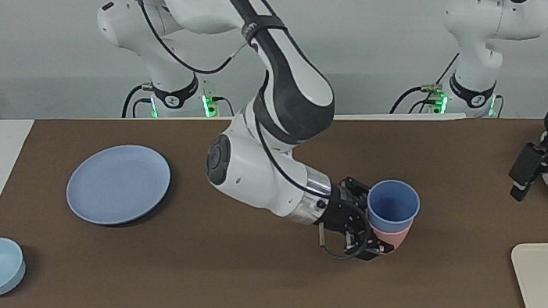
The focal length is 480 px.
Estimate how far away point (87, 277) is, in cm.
96.7
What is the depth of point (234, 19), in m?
0.678
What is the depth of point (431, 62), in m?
1.872
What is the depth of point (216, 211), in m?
1.072
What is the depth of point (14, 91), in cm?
190.0
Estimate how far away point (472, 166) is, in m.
1.161
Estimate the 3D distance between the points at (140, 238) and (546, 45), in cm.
164.0
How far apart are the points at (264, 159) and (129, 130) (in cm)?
70.3
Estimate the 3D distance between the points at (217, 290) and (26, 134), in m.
0.680
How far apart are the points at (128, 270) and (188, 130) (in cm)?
40.3
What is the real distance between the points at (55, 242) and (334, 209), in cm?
65.0
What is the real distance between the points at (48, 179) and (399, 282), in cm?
83.5
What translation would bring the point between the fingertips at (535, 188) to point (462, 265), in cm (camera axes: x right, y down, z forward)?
-3.9, 14.8, 26.0
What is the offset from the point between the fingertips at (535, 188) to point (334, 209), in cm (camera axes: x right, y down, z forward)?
-31.0, 3.4, 0.4
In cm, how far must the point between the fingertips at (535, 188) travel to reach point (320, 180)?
33.1
